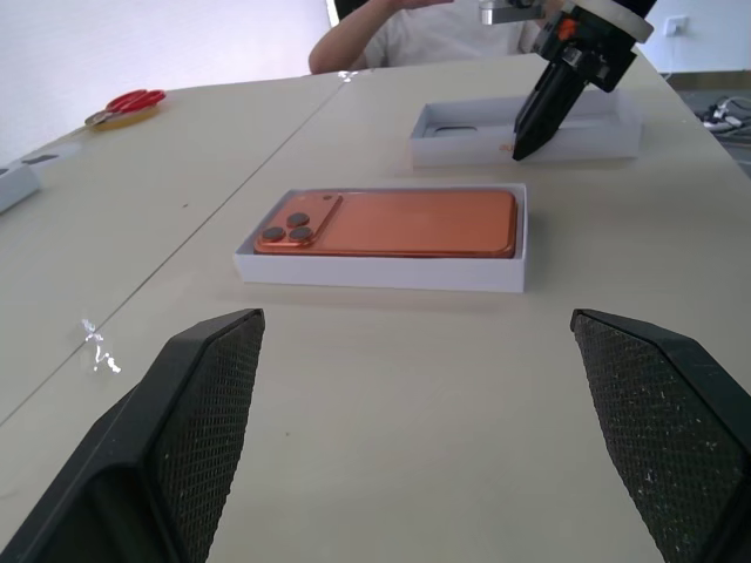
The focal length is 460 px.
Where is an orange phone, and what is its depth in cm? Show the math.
Position in the image: (415, 223)
Edge pixels: (265, 223), (516, 223)
Apparent size = 516 - 265 = 251 px
Actual size ≈ 16.2 cm
Distance from the camera = focal length · actual size / apparent size = 460 · 16.2 / 251 = 29.7 cm
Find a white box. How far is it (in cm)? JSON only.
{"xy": [458, 275], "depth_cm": 25.0}
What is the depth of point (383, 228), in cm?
28.4
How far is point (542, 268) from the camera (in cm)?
26.0
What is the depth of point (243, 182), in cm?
44.0
